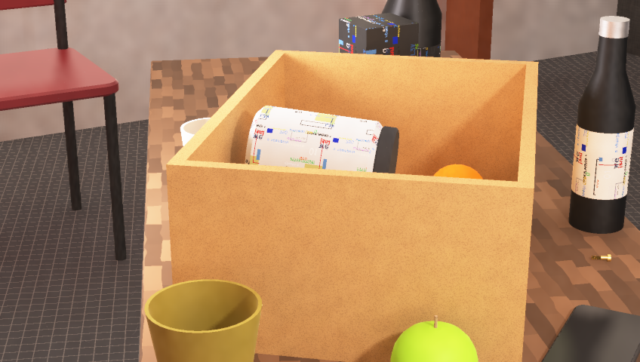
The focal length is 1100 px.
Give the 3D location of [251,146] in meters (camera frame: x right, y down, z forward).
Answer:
(-0.063, -0.032, 1.026)

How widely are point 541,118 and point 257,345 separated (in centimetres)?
306.2

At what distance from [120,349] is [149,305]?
153.9 cm

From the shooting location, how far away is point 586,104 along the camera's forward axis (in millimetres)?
1170

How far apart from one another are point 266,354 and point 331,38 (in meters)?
3.246

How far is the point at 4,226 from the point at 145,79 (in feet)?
3.294

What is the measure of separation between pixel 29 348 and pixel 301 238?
159.2cm

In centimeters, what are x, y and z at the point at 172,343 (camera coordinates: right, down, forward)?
(-11.1, 12.2, 82.7)

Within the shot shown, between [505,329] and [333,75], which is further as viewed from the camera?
[333,75]

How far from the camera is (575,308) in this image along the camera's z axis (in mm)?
1021

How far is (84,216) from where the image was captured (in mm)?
3040

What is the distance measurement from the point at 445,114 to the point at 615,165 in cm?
19.8

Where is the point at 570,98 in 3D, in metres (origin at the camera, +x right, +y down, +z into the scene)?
(0.931, -0.308, 4.110)

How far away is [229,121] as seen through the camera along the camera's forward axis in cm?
105.1

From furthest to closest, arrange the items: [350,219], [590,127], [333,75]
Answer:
[333,75], [590,127], [350,219]

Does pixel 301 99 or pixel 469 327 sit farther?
pixel 301 99

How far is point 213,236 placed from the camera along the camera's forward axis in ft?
3.049

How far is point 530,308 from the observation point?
1.040 meters

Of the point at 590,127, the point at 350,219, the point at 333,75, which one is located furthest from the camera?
the point at 333,75

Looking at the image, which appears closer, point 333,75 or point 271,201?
point 271,201

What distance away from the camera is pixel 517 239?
878 millimetres

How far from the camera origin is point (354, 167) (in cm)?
101.2

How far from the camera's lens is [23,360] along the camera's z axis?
7.559ft
